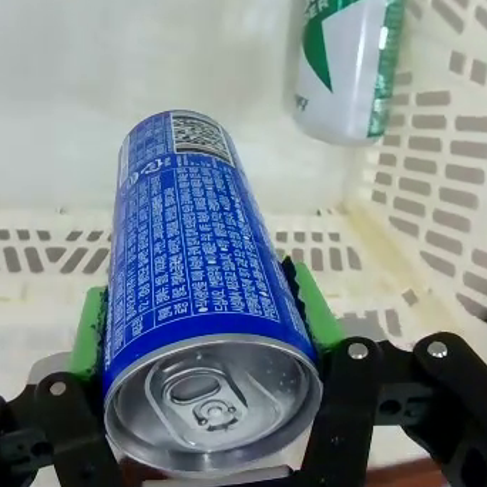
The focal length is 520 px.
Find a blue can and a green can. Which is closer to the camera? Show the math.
Blue can: pixel (197, 281), depth ≈ 11.4 cm
Green can: pixel (352, 6), depth ≈ 22.7 cm
Compare the depths: 11.4 < 22.7
Closer to the camera: blue can
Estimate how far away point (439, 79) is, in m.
0.222
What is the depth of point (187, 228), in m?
0.134
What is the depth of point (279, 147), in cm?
30.3
